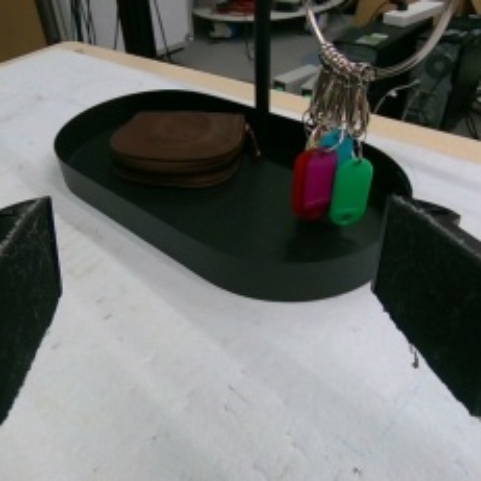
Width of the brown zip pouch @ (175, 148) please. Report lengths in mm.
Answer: That'd be about 103 millimeters.
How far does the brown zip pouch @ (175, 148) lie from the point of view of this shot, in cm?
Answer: 34.8 centimeters from the camera.
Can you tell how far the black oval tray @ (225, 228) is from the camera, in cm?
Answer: About 31.1 centimeters.
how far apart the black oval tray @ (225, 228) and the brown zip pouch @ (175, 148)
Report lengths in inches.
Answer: My estimate is 3.2 inches.
